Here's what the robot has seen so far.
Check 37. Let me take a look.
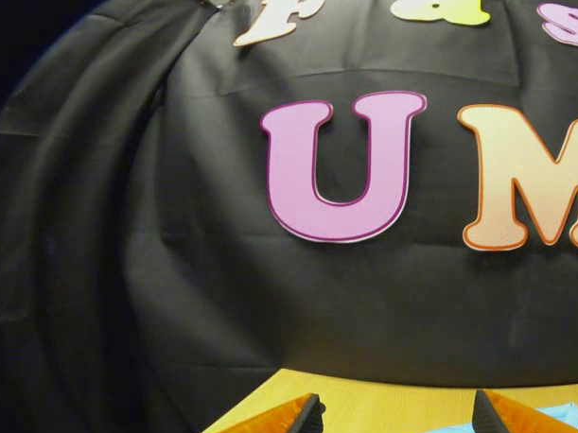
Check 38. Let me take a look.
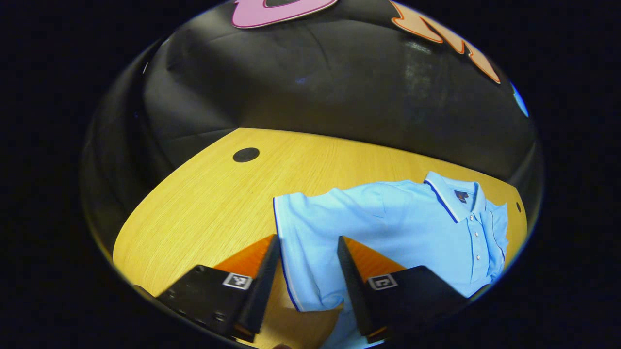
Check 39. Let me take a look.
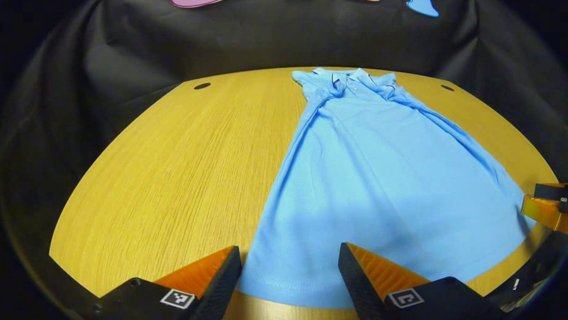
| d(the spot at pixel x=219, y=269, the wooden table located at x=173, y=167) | 0.187 m |
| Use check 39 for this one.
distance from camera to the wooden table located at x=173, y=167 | 0.238 m |
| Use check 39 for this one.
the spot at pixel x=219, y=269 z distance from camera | 0.102 m |
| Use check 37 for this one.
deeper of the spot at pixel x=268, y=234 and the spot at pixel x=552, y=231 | the spot at pixel x=268, y=234 |
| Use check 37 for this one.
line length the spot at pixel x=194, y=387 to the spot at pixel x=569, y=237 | 0.905 m |
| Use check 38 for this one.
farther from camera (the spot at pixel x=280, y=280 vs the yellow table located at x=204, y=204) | the yellow table located at x=204, y=204 |
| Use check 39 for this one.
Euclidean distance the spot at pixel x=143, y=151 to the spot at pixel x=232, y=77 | 0.403 m |
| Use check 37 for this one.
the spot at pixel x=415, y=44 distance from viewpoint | 0.522 m |
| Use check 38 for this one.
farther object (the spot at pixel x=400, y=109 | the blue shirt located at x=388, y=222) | the spot at pixel x=400, y=109 |
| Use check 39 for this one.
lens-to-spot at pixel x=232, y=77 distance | 0.562 m |
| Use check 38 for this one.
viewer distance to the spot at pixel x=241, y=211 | 0.165 m |
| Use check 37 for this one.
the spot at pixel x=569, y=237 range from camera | 0.327 m |
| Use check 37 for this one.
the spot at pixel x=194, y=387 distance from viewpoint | 0.641 m |
